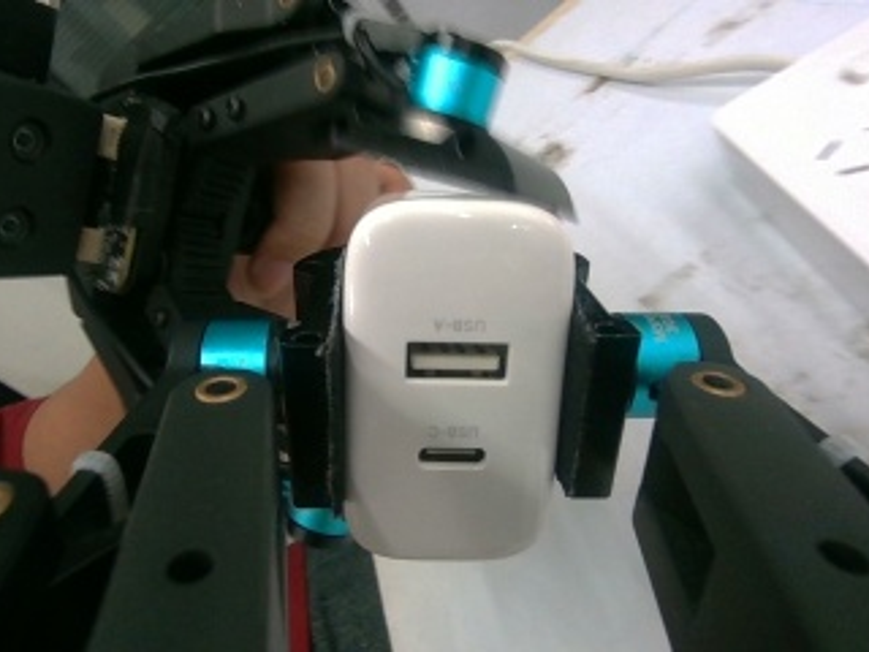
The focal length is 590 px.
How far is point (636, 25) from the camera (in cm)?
37.4
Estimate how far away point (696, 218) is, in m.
0.235
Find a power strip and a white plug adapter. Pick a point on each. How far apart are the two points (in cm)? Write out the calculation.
Power strip: at (843, 134), depth ≈ 17.8 cm
White plug adapter: at (457, 262), depth ≈ 8.3 cm
Gap across the image ≈ 13.8 cm
Depth gap = 17.8 − 8.3 = 9.5 cm
Total distance = √(gap across the image² + depth gap²) = √(13.8² + 9.5²) = 16.8 cm
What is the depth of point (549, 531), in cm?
19.0
